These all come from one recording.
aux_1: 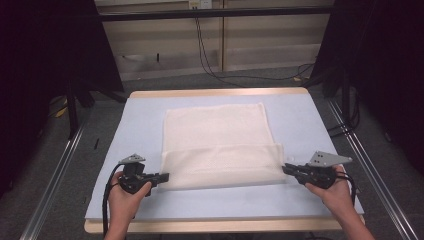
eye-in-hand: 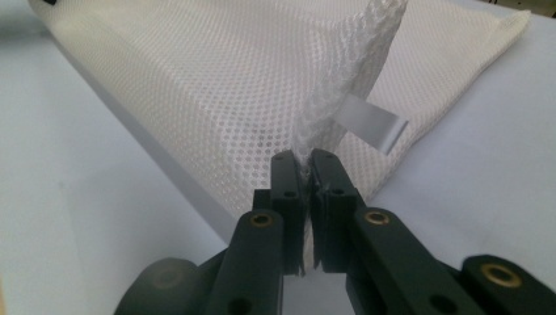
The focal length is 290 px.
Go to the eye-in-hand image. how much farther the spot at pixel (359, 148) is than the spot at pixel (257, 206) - 9.4 cm
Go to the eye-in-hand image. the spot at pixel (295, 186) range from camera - 8.1 cm
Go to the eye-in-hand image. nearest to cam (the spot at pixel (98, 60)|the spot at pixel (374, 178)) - the spot at pixel (374, 178)
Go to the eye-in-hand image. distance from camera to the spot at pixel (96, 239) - 14.6 cm
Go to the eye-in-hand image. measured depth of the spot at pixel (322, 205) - 7.9 cm
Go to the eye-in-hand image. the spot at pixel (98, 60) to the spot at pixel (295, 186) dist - 24.0 cm
